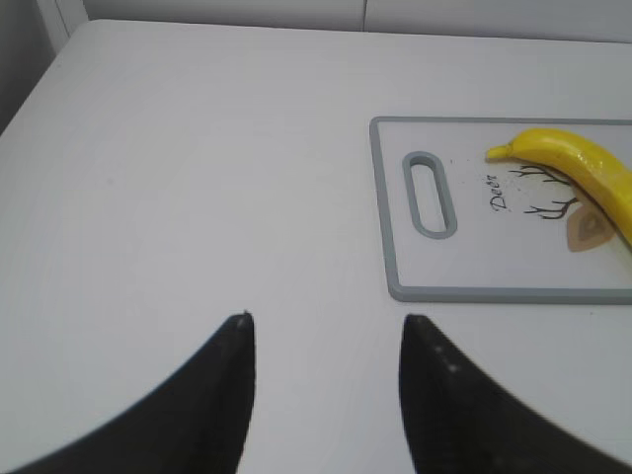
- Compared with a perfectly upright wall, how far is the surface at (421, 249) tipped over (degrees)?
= 90
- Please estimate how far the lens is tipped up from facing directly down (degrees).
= 38
